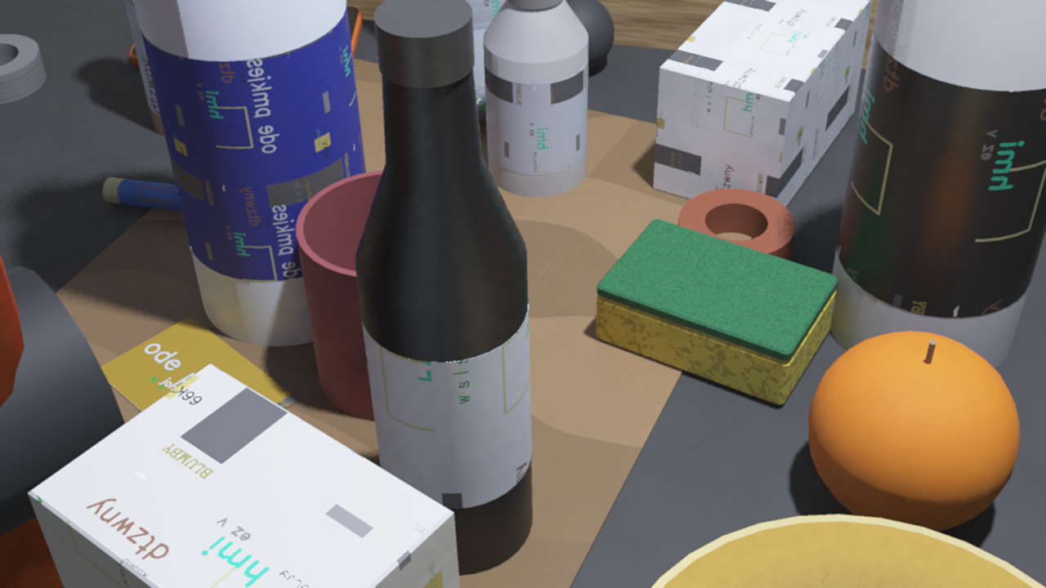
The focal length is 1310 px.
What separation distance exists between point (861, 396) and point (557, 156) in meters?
0.26

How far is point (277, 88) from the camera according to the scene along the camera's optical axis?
0.54 metres

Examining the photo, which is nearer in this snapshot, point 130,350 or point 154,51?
point 154,51

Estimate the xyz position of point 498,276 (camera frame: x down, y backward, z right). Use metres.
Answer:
(-0.006, -0.439, -0.008)

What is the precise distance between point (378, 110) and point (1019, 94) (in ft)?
1.32

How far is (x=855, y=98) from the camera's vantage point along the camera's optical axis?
0.77 m

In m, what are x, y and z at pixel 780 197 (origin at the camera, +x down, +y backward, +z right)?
(-0.051, -0.692, 0.136)

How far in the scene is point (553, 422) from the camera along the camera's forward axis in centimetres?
58.7

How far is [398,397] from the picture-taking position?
0.47 meters

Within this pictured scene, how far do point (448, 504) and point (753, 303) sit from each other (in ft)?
0.60

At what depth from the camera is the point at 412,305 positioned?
1.425 ft

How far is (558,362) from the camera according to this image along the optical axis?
0.62 metres

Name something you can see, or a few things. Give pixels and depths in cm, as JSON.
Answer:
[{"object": "sponge", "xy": [716, 309], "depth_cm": 59.3}]

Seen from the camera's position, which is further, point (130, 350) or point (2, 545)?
point (130, 350)

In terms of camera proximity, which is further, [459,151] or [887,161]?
[887,161]

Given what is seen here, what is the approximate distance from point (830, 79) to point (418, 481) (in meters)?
0.35

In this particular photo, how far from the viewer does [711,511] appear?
547 mm

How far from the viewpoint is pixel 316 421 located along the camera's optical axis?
23.23 inches
